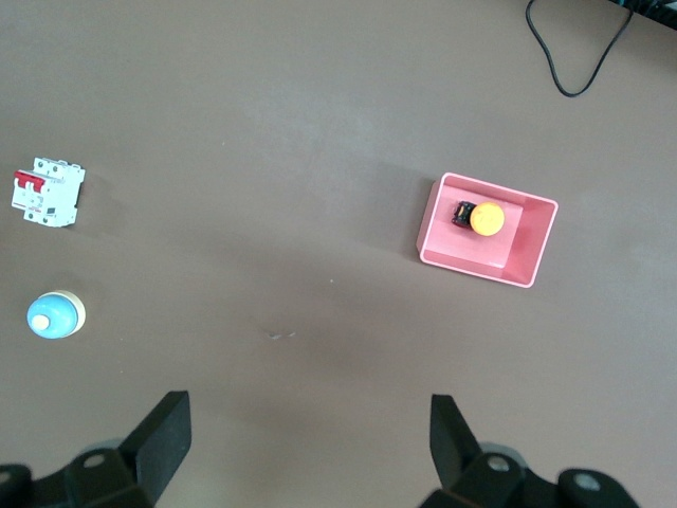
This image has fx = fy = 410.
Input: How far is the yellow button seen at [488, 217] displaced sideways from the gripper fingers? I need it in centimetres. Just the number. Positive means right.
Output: 18
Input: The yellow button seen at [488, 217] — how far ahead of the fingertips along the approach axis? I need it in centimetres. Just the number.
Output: 31
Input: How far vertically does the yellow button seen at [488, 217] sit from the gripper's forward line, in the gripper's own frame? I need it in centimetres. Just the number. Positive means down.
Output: -7
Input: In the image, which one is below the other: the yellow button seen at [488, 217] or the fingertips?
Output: the fingertips
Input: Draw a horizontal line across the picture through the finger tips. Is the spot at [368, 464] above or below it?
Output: below
